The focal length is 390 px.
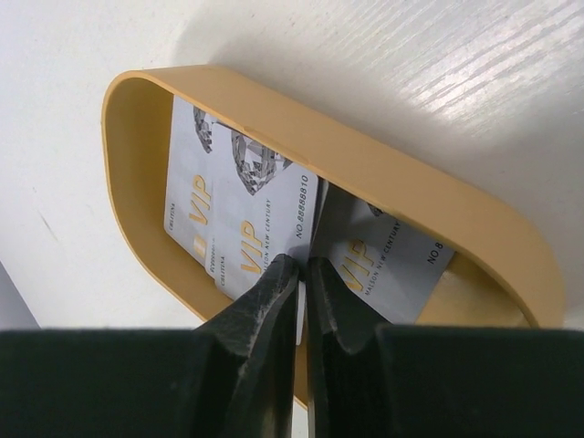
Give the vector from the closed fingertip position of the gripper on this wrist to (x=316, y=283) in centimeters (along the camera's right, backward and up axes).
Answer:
(0.3, 3.7, -0.1)

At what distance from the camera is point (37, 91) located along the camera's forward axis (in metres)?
0.299

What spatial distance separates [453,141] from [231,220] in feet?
0.300

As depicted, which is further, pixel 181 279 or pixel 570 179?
pixel 181 279

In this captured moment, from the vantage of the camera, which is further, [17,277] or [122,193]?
[17,277]

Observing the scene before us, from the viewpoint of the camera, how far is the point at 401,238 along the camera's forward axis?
0.144 meters

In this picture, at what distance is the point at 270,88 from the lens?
0.152m

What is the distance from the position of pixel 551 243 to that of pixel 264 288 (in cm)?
8.8

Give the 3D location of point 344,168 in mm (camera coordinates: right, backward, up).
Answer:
(15, -110, 14)

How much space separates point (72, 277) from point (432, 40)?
16.07 inches

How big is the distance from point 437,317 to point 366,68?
96 mm

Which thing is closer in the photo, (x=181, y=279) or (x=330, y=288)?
(x=330, y=288)

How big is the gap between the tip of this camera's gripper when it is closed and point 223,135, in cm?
5.8

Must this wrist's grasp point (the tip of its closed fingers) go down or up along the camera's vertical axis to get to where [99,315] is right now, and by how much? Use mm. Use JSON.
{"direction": "down", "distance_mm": 78}

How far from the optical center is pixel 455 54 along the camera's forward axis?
0.376 ft

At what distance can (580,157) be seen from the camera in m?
0.104

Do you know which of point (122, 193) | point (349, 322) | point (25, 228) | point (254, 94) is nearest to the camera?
point (349, 322)

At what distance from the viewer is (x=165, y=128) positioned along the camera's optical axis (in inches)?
7.44

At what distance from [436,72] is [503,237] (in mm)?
55

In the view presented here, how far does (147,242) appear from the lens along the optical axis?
20.1 centimetres

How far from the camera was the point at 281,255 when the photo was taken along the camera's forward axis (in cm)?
14.0

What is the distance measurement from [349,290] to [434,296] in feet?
0.192

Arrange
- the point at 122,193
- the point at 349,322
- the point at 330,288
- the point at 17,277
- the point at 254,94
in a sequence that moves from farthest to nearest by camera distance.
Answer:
the point at 17,277, the point at 122,193, the point at 254,94, the point at 330,288, the point at 349,322

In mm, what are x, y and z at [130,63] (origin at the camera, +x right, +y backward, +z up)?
(-87, -215, 84)

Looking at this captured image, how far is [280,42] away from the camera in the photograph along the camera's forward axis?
0.151 metres

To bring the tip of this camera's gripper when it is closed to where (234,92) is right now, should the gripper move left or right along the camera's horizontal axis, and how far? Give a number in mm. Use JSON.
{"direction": "left", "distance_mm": 24}

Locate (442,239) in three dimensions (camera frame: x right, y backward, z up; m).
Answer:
(0.036, -0.093, -0.005)
